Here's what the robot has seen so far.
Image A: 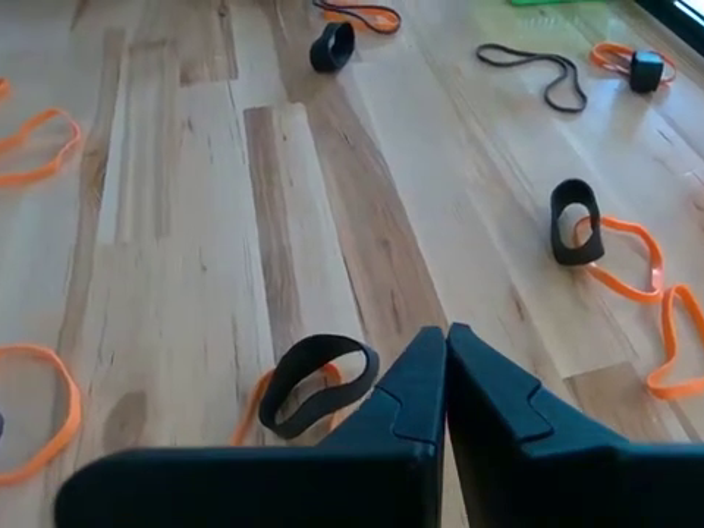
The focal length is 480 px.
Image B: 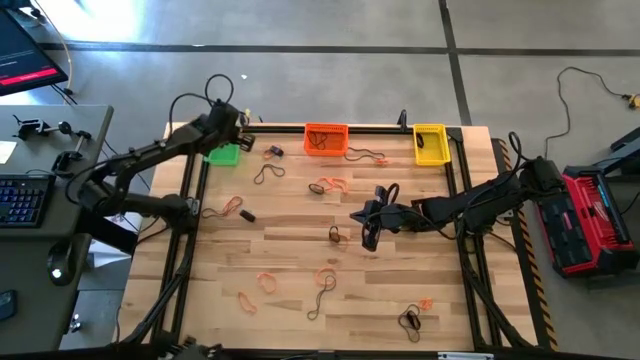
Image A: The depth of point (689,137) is 326 mm.
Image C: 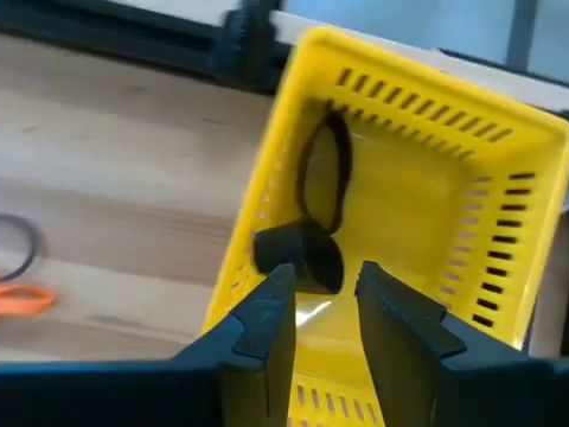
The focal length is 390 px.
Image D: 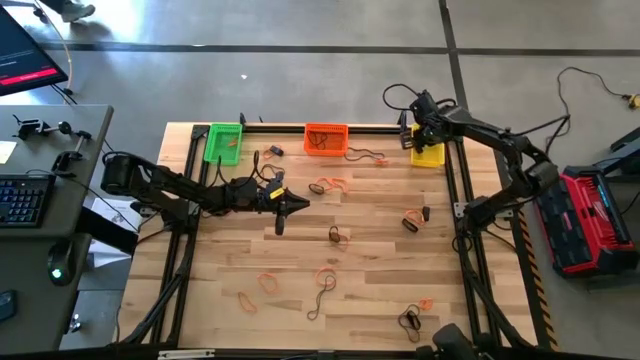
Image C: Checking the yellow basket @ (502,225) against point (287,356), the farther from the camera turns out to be the yellow basket @ (502,225).
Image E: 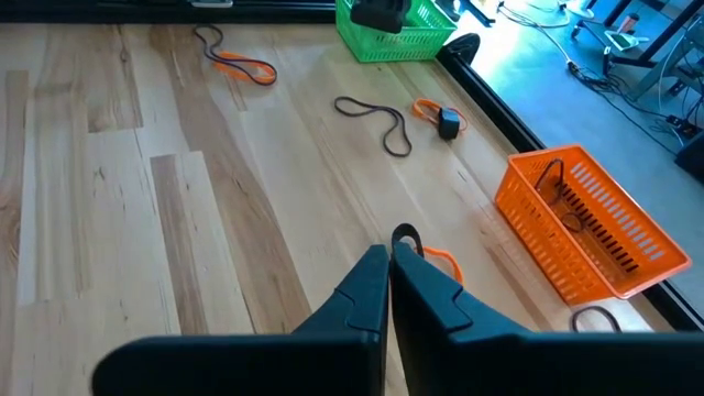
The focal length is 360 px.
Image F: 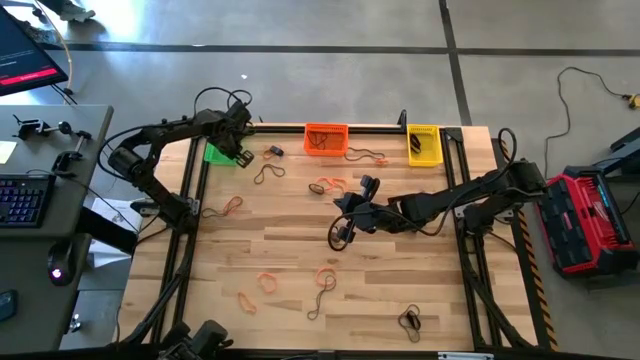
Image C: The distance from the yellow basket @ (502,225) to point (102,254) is 184 mm.
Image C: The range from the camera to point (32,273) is 180 mm.
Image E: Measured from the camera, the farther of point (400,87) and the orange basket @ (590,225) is point (400,87).
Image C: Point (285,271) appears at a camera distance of 95 mm.
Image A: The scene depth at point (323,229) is 281 mm.
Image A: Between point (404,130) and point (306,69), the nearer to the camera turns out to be point (404,130).
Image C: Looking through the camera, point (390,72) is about 143 mm away.
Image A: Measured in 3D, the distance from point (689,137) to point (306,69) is 299 mm.
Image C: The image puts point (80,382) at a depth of 34 mm.
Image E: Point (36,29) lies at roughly 379 mm from the camera.
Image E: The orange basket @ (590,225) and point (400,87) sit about 279 mm from each other.
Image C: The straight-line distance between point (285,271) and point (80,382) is 63 mm.
